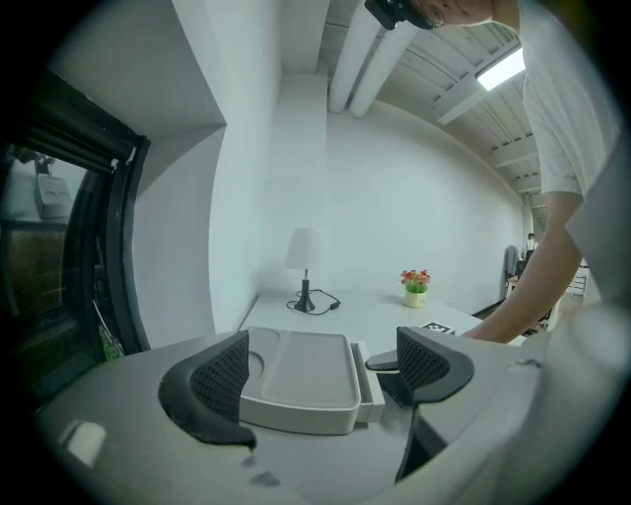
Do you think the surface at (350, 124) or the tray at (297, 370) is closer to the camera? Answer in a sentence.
In this photo, of the surface at (350, 124) and the tray at (297, 370), the one closer to the camera is the tray at (297, 370).
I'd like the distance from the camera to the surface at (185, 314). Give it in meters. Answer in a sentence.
The camera sees the surface at (185, 314) at a depth of 0.290 m.
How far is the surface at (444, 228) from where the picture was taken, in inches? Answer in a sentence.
Looking through the camera, the surface at (444, 228) is about 50.9 in away.
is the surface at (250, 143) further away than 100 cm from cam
nope
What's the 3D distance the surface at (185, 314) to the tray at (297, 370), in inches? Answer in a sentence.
The estimated distance from the tray at (297, 370) to the surface at (185, 314) is 12.3 in.
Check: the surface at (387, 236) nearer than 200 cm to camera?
yep
